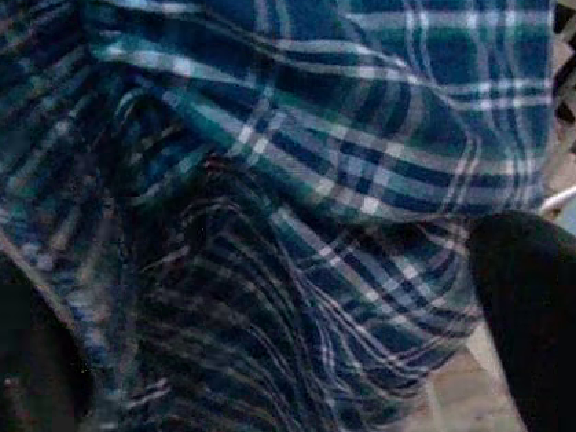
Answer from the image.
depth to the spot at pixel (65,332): 0.065 m
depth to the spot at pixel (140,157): 0.083 m
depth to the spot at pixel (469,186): 0.102 m
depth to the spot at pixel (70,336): 0.066 m
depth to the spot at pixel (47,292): 0.064 m
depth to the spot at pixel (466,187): 0.102 m
